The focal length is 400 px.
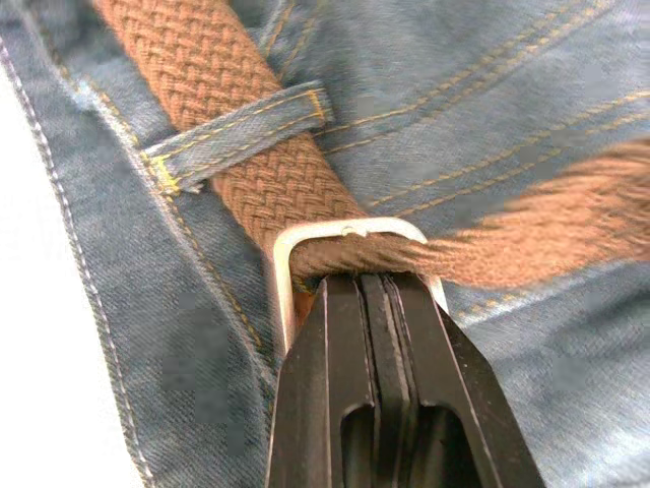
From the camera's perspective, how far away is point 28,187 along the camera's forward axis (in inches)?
4.78

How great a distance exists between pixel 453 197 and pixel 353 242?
4.2 cm

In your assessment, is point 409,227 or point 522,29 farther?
point 522,29

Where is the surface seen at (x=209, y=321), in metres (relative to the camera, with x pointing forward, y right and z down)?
(0.106, -0.031, 0.022)

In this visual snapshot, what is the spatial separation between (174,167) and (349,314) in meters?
0.06

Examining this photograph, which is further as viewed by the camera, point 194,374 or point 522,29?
point 522,29

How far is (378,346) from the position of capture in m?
0.06

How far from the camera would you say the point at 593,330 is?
104 millimetres

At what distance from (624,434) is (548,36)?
0.11 metres

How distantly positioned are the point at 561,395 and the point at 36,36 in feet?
0.60

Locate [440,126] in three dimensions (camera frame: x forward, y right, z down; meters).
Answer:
(0.119, 0.034, -0.033)

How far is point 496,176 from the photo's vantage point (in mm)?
114

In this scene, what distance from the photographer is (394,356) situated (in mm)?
62

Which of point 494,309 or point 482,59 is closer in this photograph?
point 494,309

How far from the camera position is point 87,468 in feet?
0.33

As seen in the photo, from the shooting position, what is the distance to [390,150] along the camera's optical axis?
0.384ft

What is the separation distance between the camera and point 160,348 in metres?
0.10
